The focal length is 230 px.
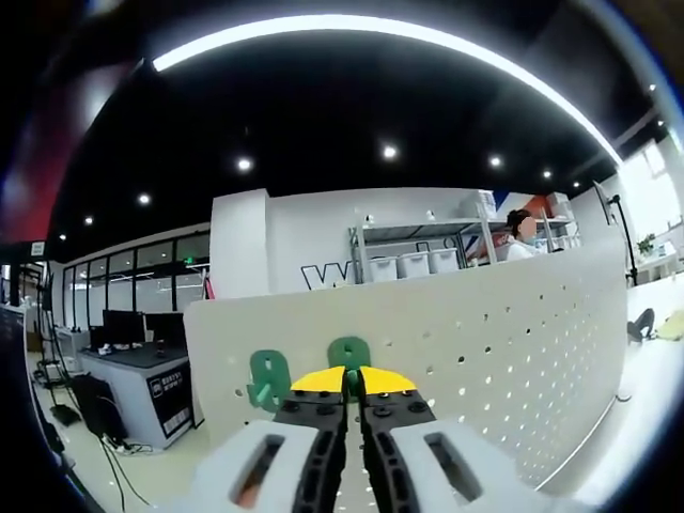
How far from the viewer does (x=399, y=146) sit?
8.356ft

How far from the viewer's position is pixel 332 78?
160.2 centimetres

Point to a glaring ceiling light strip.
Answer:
(352,27)

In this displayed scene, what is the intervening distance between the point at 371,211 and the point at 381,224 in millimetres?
768

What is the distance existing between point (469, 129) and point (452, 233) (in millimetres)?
1447

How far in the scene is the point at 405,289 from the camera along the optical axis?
0.142 metres

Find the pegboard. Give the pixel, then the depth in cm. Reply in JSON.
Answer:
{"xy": [482, 331], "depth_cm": 14.0}

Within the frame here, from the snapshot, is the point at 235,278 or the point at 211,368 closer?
the point at 211,368

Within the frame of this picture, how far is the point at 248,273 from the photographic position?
2267 mm

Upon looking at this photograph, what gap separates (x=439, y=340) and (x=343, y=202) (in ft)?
9.338

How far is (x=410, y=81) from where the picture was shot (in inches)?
64.29

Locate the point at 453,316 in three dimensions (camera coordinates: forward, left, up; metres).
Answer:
(0.141, -0.073, -0.038)

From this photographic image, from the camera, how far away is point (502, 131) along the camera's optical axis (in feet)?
7.221

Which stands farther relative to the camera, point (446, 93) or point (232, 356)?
point (446, 93)

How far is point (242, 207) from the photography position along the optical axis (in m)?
2.414

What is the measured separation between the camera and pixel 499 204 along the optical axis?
3.139 meters

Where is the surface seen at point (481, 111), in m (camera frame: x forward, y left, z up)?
(1.918, -1.616, 1.811)

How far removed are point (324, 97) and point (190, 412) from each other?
10.845 ft

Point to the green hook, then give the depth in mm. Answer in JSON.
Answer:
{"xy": [351, 353], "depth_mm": 130}
